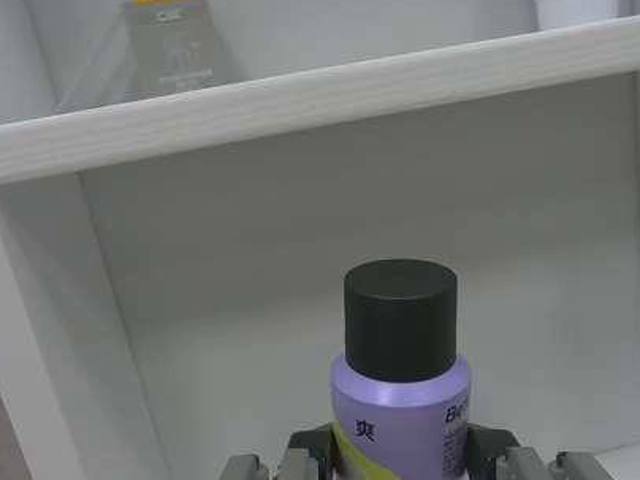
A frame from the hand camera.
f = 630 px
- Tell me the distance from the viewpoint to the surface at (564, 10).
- ~9.6 inches.
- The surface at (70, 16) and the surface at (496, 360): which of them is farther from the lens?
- The surface at (496, 360).
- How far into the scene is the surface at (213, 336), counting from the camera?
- ~12.0 inches.
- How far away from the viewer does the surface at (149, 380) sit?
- ~12.0 inches.
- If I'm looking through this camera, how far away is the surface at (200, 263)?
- ~11.8 inches.
